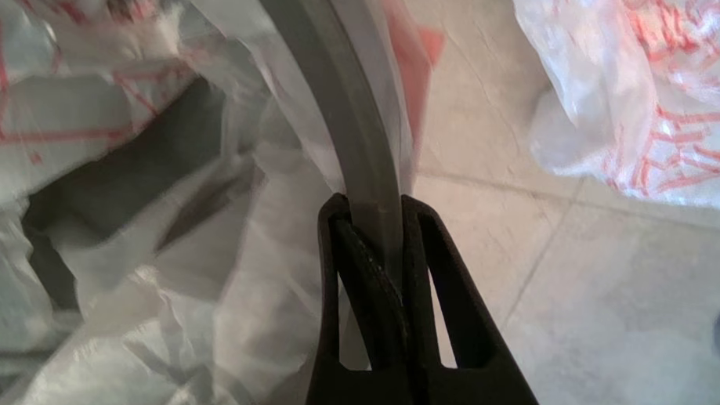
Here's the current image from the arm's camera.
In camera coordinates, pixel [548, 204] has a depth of 43.8 centimetres.
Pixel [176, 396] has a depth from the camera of 16.4 centimetres.
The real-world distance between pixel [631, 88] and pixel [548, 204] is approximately 17.1 centimetres.
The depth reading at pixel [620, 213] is 44.4 centimetres.
